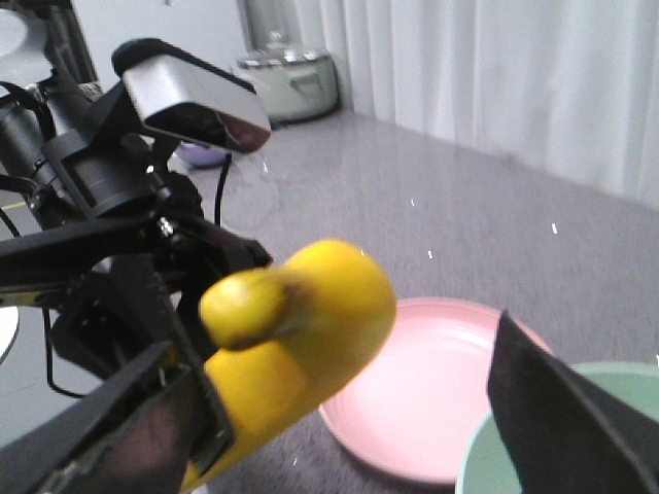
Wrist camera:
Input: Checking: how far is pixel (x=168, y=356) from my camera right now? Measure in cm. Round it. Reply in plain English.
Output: From the viewpoint of this photo, pixel (x=168, y=356) is 10 cm away.
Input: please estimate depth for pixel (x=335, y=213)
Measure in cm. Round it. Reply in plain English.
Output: Pixel (x=335, y=213) sits 76 cm from the camera.
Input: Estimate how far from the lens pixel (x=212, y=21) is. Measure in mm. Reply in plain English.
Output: In camera coordinates, pixel (x=212, y=21) has a depth of 1400 mm.
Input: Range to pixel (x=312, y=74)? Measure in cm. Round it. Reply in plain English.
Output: The camera sees pixel (x=312, y=74) at a depth of 121 cm.
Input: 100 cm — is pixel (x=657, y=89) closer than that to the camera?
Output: yes
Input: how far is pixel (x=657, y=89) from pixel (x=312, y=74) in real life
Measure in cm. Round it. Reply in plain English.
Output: The segment joining pixel (x=312, y=74) and pixel (x=657, y=89) has a length of 76 cm.
